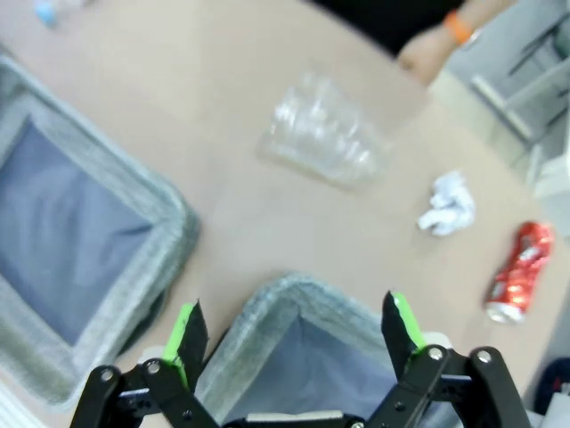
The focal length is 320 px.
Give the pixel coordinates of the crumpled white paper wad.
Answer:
[448, 203]

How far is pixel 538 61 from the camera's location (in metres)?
1.214

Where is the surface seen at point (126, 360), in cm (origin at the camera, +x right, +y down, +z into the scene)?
(-15.3, 13.5, 27.3)

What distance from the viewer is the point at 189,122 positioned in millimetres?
315

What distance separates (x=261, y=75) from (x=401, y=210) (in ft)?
0.696

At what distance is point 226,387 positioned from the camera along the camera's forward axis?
273 millimetres

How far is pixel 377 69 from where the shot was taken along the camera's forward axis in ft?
1.172

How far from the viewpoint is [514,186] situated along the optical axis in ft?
1.215

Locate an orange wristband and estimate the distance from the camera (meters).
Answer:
(457, 27), 0.354 meters

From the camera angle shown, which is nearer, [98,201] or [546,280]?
[98,201]

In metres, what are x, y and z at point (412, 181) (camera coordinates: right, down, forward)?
(0.145, -0.045, 0.344)

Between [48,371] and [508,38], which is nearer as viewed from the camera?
[48,371]

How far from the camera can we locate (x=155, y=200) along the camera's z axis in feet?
0.939

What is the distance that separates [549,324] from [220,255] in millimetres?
479

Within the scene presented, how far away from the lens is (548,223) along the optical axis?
0.374 meters

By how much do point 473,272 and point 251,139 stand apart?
0.297 meters

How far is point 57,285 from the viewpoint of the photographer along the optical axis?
0.883 feet

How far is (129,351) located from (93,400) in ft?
0.773

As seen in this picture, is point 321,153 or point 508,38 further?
point 508,38
